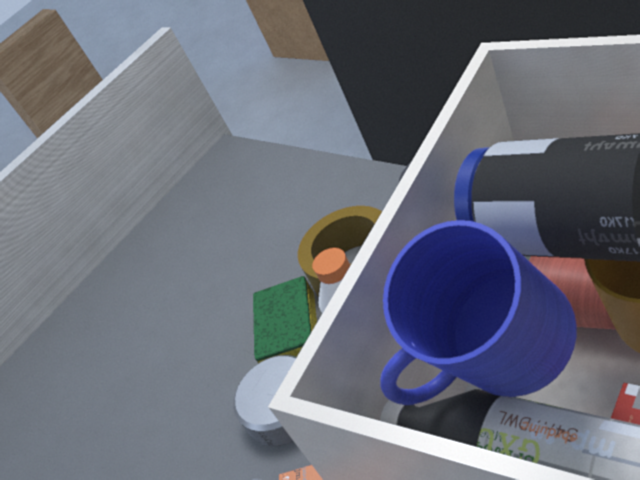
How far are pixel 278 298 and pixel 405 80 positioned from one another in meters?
0.57

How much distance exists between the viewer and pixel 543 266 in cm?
67.5

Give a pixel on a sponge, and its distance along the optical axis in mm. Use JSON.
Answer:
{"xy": [283, 319], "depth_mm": 813}

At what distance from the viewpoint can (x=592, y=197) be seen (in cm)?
49.4

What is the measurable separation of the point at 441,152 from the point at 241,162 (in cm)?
53.7

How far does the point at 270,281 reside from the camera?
90.8 centimetres

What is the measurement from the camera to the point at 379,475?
0.48 m

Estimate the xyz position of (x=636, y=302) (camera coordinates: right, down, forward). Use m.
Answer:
(0.214, 0.042, 0.527)

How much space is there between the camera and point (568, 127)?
69.2cm

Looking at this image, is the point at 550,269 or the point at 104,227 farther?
the point at 104,227

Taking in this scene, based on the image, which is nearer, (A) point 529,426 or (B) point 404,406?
(A) point 529,426

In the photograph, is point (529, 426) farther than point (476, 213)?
No

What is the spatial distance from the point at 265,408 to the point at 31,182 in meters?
0.45

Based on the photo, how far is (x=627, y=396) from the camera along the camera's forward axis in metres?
0.54

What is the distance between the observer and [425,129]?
1331 mm

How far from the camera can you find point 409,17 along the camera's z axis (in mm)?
1159

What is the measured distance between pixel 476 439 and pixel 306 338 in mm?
316

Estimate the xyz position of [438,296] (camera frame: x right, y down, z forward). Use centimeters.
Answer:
(7.8, 3.7, 51.5)
